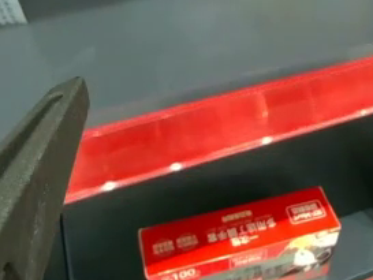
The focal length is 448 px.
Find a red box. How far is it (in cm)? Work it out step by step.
Location: (237, 254)
Edge pixels: (145, 277), (338, 219)
Size in the image = sqrt((338 - 145)^2 + (277 - 219)^2) = 202 px
True size: about 23.9 cm
Distance = focal length * true size / size in the image = 448 * 23.9 / 202 = 53.0 cm
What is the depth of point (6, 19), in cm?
33.4
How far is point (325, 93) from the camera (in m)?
0.297
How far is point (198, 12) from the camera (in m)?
0.345
